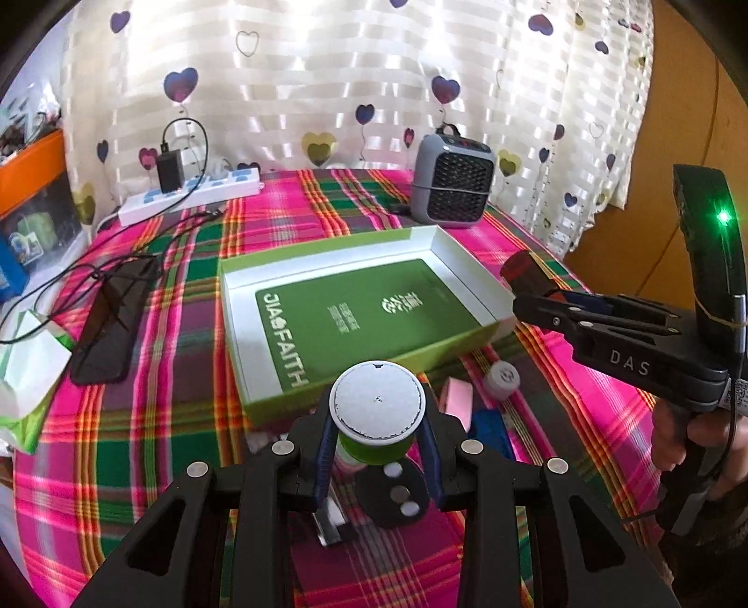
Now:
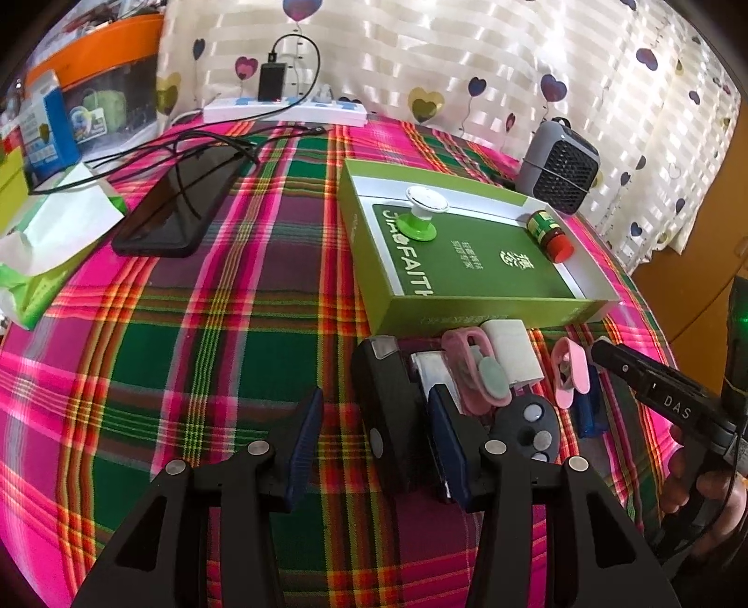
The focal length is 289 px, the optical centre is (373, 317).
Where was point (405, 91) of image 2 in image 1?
[296, 140]
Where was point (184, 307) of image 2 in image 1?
[129, 424]
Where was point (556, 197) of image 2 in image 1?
[453, 210]
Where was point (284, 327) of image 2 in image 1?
[193, 429]
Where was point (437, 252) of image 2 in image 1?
[312, 326]
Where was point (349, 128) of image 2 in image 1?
[246, 200]
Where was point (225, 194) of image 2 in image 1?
[141, 313]
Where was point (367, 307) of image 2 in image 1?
hidden
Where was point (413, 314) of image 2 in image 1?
[274, 406]
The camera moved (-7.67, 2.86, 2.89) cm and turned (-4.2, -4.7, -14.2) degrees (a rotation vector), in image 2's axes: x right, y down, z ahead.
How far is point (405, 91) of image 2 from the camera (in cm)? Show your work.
Match in image 1: (296, 140)
Lens distortion: too large to triangulate
Estimated depth ≈ 40.7 cm
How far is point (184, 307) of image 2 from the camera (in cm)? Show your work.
Match in image 1: (129, 424)
Lens distortion: too large to triangulate
Estimated depth ≈ 13.6 cm
